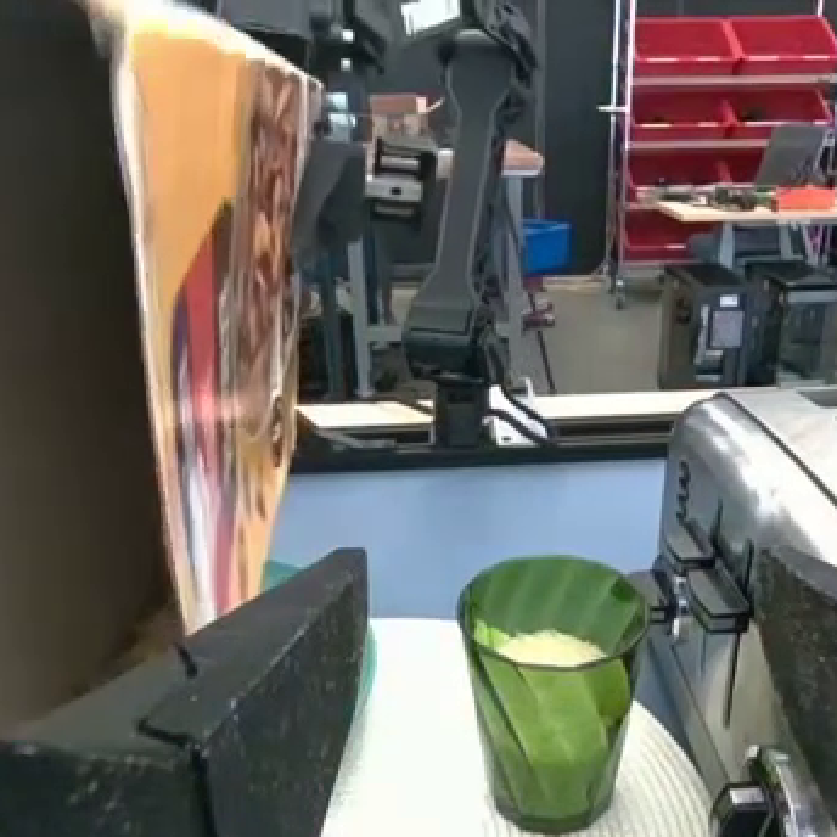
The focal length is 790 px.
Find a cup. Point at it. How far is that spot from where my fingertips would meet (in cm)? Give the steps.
Where the fingertips would meet: at (558, 576), depth ≈ 10.9 cm
Cup: at (553, 609), depth ≈ 40.4 cm
Ahead = object depth - fingertip depth = 40.4 - 10.9 = 29.5 cm
Right of the fingertips ≈ 2.6 cm
Down from the fingertips ≈ 6.7 cm
Distance = √(ahead² + right² + down²) = √(29.5² + 2.6² + 6.7²) = 30.4 cm
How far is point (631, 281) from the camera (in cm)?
462.3
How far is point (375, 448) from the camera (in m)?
0.755
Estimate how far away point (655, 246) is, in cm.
449.0
